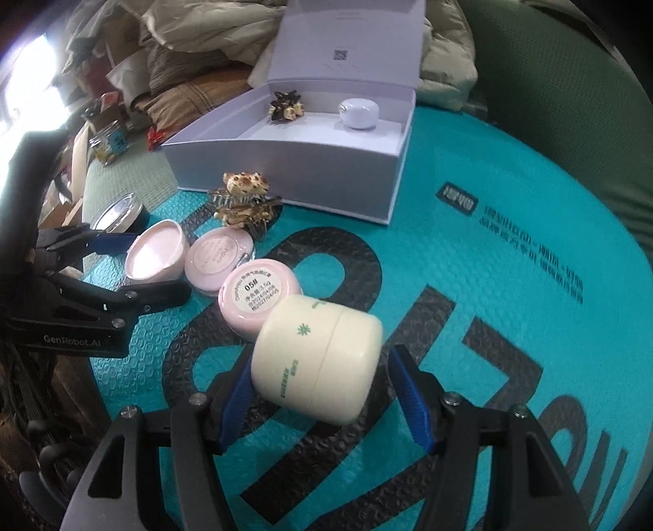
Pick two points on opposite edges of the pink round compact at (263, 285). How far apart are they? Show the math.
Real size ≈ 4.7 cm
Opposite edges: (227, 322), (284, 265)
Size in pixels = √((284 − 227)² + (322 − 265)²) = 81 px
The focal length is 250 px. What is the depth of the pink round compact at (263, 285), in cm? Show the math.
Distance from the camera = focal length × real size / size in pixels = 250 × 4.7 / 81 = 14.5 cm
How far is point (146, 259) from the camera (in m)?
0.155
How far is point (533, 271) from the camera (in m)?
0.157
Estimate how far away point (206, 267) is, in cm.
15.9
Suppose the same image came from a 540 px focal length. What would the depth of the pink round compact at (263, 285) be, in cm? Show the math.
Distance from the camera = focal length × real size / size in pixels = 540 × 4.7 / 81 = 31.3 cm
